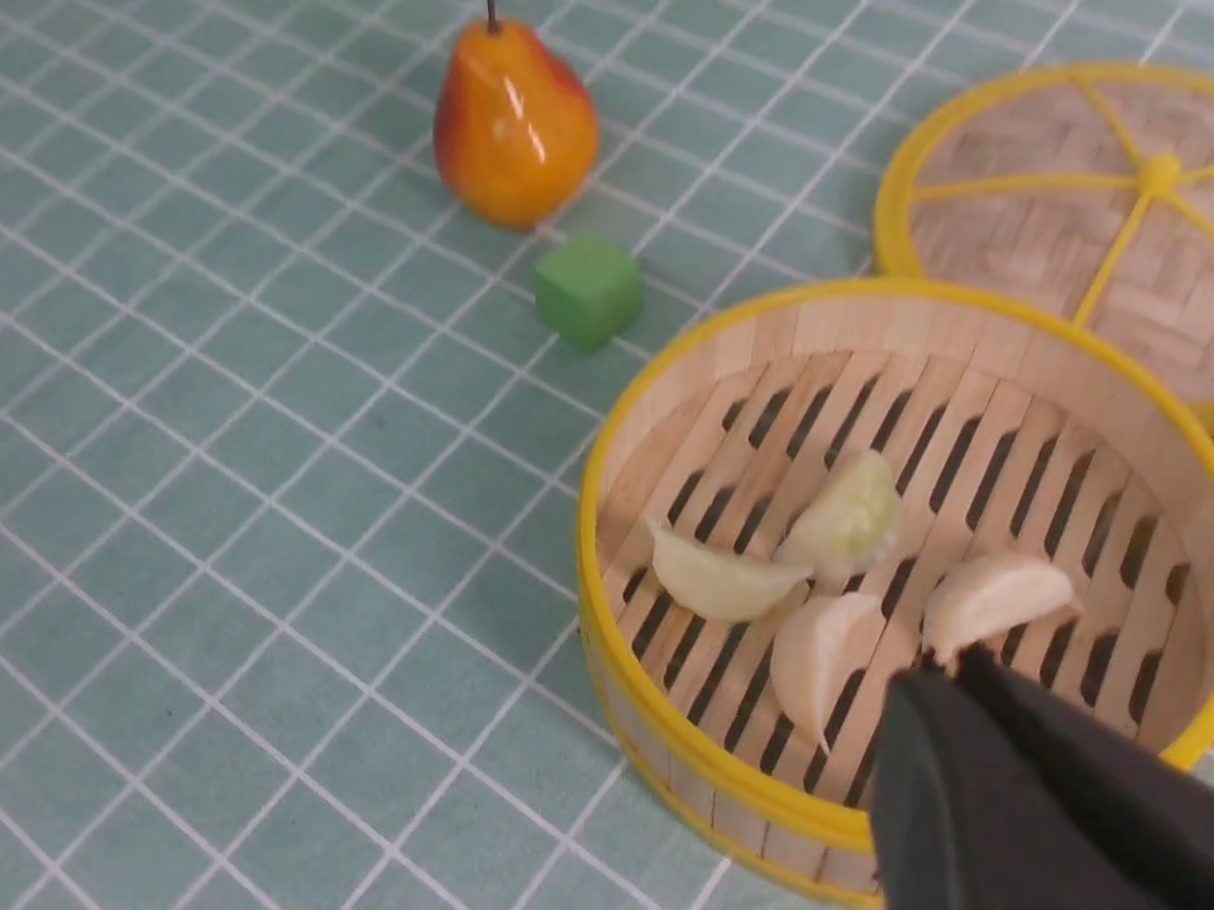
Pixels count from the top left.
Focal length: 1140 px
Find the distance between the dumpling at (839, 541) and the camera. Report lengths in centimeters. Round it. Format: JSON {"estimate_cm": 42}
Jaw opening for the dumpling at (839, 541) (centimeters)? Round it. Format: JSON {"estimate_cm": 3}
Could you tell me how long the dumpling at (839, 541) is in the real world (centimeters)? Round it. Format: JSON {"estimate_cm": 5}
